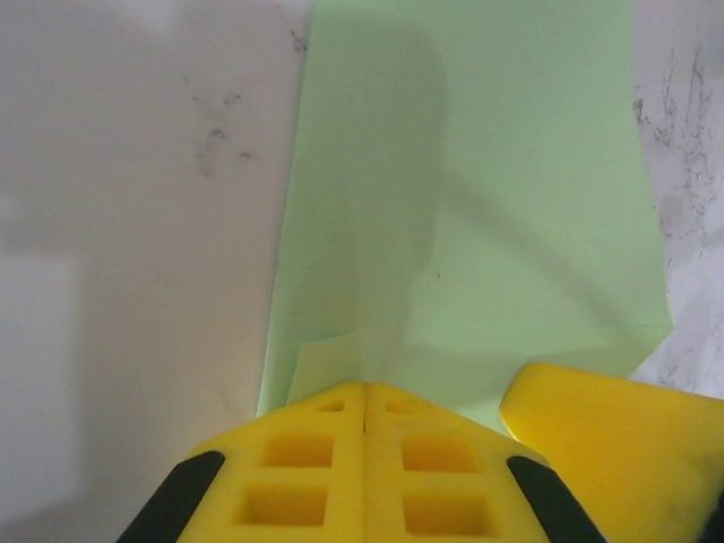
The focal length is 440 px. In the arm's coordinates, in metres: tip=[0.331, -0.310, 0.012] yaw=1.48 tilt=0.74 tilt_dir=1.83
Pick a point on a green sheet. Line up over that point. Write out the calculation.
Green sheet: pixel (471, 232)
Where the gripper would land: (363, 406)
Gap right in the image: about 0.032 m
Gap up in the image: about 0.035 m
Image right, in the arm's axes = (cos(yaw), sin(yaw)) = (cos(1.48), sin(1.48)) = (0.091, 0.996)
Image up, in the arm's axes = (-sin(yaw), cos(yaw)) = (-0.996, 0.091)
Move = gap right * image right + gap up * image up = 0.032 * (0.091, 0.996) + 0.035 * (-0.996, 0.091) = (-0.032, 0.035) m
Goal = tip + move = (0.331, -0.310) + (-0.032, 0.035) = (0.299, -0.275) m
Length of the move = sqrt((-0.032)^2 + 0.035^2) = 0.047 m
Already lined up (within 0.02 m)? 0.047 >= 0.02, so no
